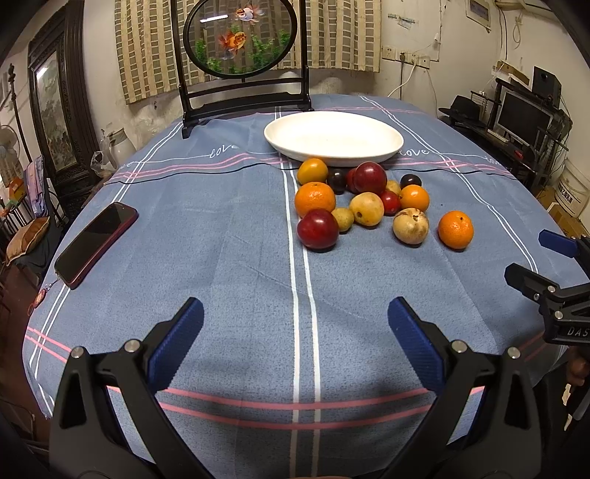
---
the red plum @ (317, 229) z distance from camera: 8 inches.
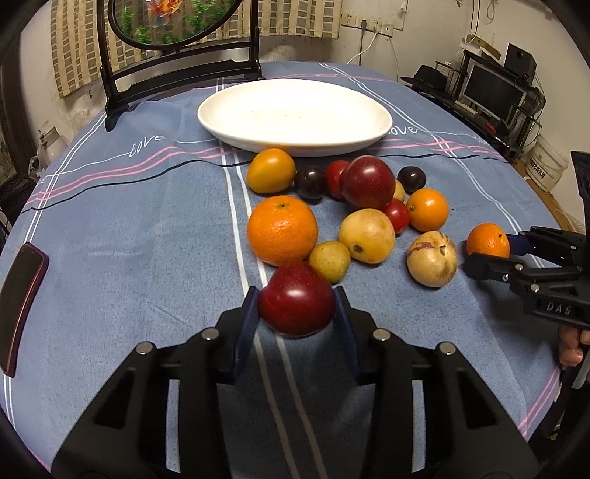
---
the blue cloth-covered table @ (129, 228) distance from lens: 6 inches.
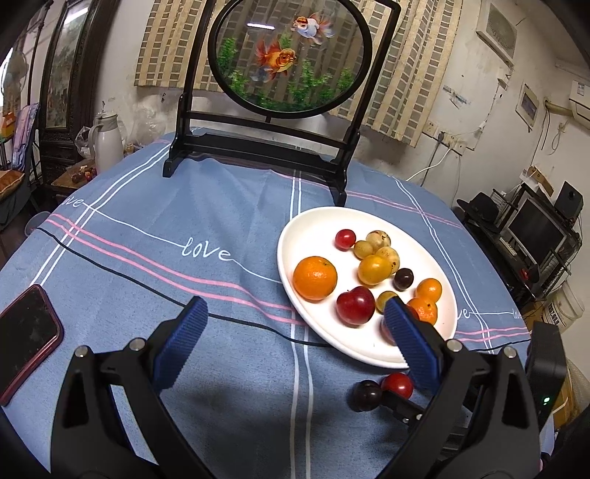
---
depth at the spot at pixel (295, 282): 9 inches.
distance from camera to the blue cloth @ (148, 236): 9 inches.
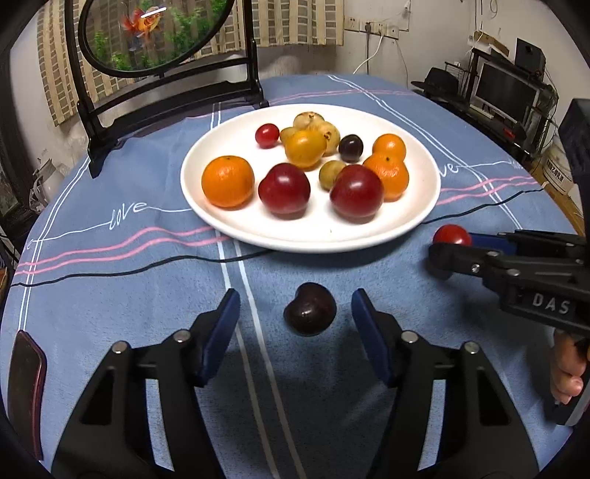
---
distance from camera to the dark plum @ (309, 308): 5 inches.
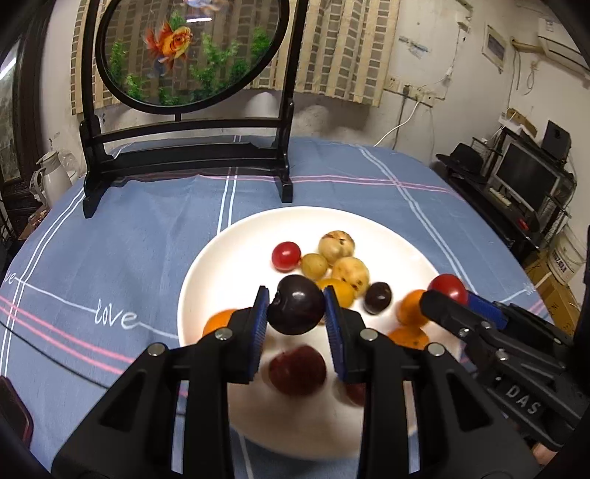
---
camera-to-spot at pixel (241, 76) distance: 10 inches.
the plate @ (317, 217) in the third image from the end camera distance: 13 inches.
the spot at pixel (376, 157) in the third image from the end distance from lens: 42 inches.
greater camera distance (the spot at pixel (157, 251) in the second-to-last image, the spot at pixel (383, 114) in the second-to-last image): The spot at pixel (383, 114) in the second-to-last image.
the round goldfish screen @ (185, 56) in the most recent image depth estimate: 9 inches.
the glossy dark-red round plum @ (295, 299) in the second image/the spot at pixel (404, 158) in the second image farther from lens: The spot at pixel (404, 158) in the second image.
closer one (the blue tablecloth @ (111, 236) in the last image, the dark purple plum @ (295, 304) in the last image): The dark purple plum.
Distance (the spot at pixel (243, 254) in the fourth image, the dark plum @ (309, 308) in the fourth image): 3 inches.
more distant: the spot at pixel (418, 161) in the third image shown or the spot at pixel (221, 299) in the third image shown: The spot at pixel (418, 161) in the third image shown.
